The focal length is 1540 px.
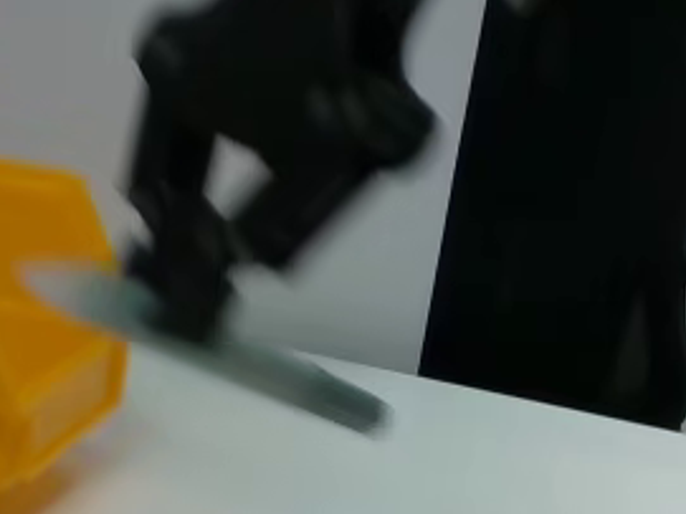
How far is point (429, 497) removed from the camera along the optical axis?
0.674 meters

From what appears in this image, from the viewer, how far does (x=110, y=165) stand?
35.29 inches

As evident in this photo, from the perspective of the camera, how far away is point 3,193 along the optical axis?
2.085 feet

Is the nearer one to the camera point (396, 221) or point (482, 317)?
point (396, 221)

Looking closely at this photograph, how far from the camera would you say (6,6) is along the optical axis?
2.896ft

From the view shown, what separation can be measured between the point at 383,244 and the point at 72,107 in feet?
0.648

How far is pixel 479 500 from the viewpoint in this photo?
68.5 centimetres

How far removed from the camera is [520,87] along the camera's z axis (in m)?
1.753

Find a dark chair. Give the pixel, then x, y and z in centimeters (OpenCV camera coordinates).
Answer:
(654,125), at (33.5, -14.3, 174.9)

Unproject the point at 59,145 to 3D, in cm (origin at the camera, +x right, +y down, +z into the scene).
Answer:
(-16.6, -6.6, 89.7)

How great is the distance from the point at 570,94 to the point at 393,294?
0.899 meters

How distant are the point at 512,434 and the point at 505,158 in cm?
100.8

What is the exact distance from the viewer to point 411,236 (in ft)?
2.921

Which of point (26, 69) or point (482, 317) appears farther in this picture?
point (482, 317)

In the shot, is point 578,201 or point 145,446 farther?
point 578,201

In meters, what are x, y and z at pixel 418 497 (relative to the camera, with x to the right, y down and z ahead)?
(0.033, 0.104, 0.672)

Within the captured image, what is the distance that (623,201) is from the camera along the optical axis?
1.760 meters

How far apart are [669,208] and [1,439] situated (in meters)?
1.328

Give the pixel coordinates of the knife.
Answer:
(218, 348)
